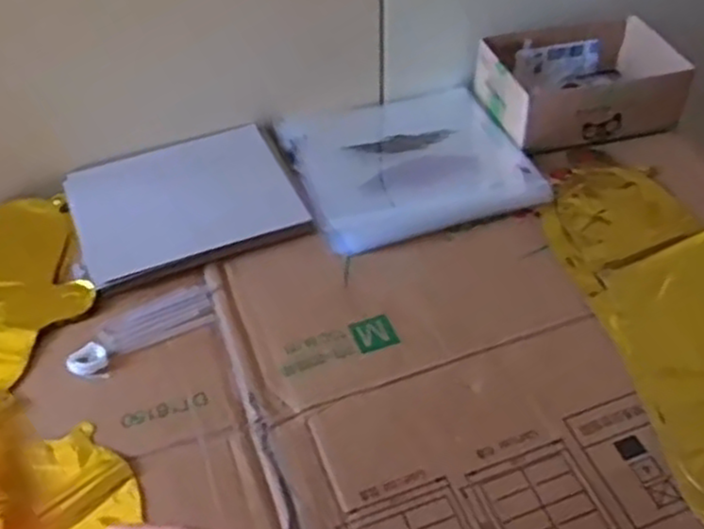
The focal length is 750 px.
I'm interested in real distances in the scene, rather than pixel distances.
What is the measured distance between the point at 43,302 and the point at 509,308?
39.1 cm

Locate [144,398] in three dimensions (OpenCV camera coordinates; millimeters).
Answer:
(-159, 102, 577)

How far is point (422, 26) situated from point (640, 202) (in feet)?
0.97

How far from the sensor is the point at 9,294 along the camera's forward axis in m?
0.65

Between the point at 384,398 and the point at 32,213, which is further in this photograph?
the point at 32,213

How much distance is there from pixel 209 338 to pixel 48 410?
0.13 m

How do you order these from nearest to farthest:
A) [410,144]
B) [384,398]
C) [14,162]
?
1. [384,398]
2. [14,162]
3. [410,144]

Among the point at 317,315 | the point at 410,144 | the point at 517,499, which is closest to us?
the point at 517,499

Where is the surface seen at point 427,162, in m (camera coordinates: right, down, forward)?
(0.076, -0.103, 0.761)

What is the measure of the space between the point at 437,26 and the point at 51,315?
498 mm

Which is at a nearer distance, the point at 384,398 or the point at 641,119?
the point at 384,398

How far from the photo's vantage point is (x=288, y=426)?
21.91 inches

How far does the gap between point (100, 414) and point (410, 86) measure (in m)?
0.50

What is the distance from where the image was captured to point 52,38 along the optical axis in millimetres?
665

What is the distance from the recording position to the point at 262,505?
51.1 centimetres

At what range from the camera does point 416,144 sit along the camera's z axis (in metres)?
0.79

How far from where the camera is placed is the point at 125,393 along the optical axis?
1.900 ft

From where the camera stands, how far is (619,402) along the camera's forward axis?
0.57 meters

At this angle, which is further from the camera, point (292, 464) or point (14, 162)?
point (14, 162)

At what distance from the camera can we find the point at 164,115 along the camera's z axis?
2.497 ft

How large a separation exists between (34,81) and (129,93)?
0.290 feet

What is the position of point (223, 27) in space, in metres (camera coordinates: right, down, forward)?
(-0.129, -0.236, 0.753)

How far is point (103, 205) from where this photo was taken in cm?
71.4
